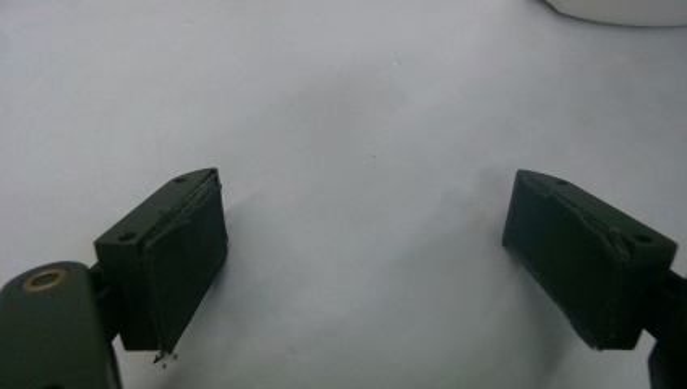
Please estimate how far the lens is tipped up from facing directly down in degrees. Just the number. 25
